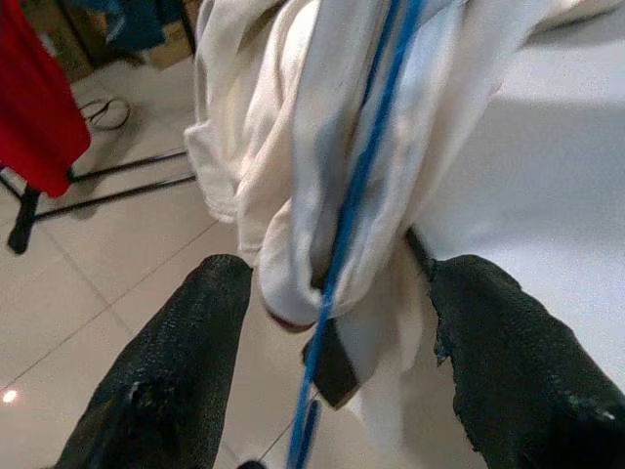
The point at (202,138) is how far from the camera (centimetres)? 29.2
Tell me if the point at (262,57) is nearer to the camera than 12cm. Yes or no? No
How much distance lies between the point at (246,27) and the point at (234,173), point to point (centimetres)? 9.9
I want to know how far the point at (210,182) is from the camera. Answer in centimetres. 31.2
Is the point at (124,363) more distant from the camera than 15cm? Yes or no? No
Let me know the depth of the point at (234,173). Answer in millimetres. 294
